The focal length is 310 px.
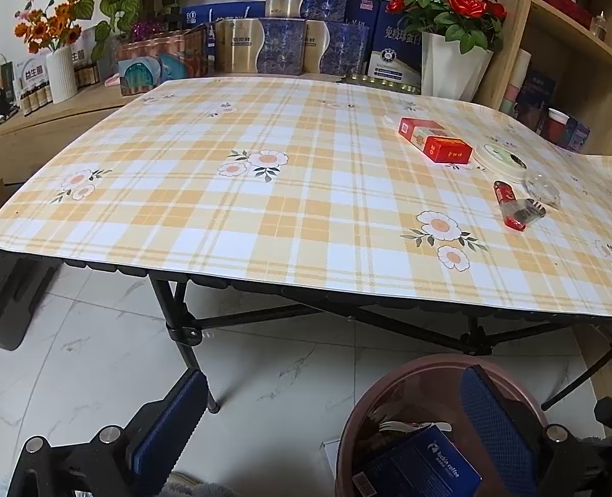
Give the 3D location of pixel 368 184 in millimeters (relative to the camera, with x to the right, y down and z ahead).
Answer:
(56, -60, 280)

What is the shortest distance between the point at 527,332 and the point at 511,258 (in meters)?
0.23

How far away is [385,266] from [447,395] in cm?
27.9

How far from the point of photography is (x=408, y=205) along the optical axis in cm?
26.1

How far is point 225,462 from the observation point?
1.593ft

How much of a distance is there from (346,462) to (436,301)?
0.568 ft

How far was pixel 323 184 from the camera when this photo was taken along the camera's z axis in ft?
0.89

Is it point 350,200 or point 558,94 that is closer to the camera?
point 350,200

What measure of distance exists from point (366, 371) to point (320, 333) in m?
0.14

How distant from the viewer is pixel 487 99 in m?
0.61

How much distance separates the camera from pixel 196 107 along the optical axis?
0.43 meters

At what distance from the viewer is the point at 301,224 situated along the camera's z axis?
228 mm

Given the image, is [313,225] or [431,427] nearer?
[313,225]

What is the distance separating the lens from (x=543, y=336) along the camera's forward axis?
2.415 feet

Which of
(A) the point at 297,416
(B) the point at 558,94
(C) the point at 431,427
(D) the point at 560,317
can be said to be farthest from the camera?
(B) the point at 558,94

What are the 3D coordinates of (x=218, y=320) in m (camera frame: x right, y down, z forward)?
(-0.107, 0.085, 0.361)

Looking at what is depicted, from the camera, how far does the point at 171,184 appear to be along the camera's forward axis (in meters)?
0.26
